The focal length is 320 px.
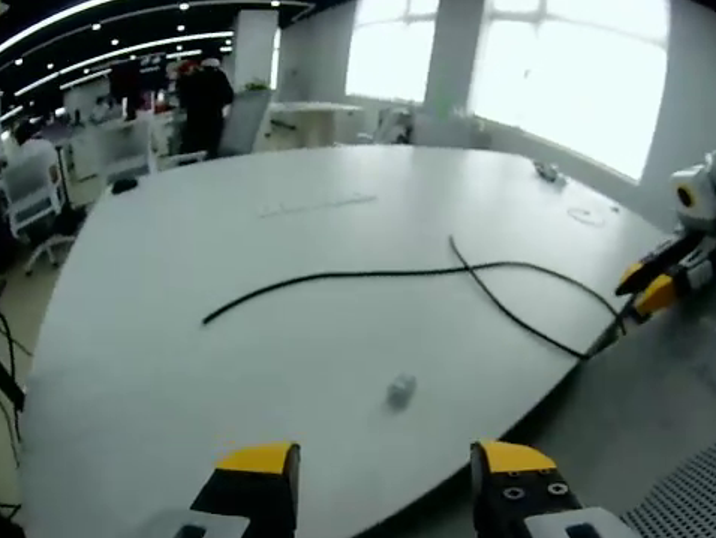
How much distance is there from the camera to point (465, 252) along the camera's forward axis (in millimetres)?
569

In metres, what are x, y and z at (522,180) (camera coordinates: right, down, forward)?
(0.701, -0.403, 1.219)

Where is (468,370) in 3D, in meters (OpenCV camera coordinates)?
(0.123, 0.113, 0.328)

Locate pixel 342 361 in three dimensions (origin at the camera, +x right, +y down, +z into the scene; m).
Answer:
(-0.018, 0.099, 0.330)

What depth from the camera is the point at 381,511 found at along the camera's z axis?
0.639ft

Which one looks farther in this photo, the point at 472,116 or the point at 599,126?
the point at 472,116

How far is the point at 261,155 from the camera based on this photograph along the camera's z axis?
110.2 cm

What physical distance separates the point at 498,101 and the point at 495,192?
2.06 meters

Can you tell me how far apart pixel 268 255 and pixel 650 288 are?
1.688ft

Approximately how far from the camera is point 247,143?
4.116 feet

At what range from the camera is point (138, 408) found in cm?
24.5

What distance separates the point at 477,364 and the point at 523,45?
2925 mm

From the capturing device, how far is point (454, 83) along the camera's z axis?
2610 millimetres

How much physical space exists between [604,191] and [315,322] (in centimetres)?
239.8

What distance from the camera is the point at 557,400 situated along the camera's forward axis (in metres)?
0.30

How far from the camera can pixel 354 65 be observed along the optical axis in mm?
3618

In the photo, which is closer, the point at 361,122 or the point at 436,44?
the point at 436,44

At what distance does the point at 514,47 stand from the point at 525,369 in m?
2.94

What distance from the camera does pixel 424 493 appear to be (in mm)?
209

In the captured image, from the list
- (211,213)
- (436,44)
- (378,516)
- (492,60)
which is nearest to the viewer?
(378,516)

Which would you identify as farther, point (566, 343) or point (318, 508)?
point (566, 343)

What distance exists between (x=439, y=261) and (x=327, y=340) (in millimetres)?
262

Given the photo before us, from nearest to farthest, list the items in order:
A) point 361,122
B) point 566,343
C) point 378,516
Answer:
1. point 378,516
2. point 566,343
3. point 361,122
